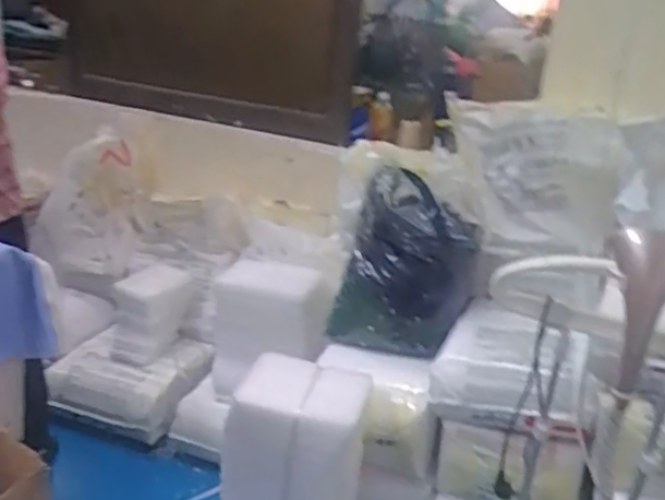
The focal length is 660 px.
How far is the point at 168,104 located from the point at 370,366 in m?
1.055

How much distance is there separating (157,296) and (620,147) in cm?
133.6

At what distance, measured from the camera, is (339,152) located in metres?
2.077

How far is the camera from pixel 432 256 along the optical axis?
1.661m

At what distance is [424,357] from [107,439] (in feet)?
3.211

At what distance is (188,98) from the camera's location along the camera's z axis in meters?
2.044

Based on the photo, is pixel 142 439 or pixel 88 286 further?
pixel 88 286

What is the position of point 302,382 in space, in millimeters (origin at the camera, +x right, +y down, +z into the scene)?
(-63, 280, 1387)

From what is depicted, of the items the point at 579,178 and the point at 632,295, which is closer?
the point at 632,295

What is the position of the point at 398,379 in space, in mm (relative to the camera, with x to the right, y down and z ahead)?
(168, 329, 1672)

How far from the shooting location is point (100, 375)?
1967mm

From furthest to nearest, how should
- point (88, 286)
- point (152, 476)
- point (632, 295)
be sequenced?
point (88, 286) → point (152, 476) → point (632, 295)

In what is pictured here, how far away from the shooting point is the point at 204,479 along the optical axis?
1816 mm

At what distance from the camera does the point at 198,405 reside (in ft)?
6.099

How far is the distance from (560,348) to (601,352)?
200 millimetres

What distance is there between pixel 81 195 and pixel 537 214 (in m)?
1.591

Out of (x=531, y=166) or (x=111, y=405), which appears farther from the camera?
(x=111, y=405)

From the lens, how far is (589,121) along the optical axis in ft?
5.444

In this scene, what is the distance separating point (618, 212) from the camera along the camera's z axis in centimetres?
137.6

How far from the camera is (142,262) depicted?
2.182 meters

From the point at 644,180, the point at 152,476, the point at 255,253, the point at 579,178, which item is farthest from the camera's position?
the point at 255,253

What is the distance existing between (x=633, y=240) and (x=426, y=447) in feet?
2.569

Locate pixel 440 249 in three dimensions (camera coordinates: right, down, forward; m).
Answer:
(0.280, -0.001, 1.699)
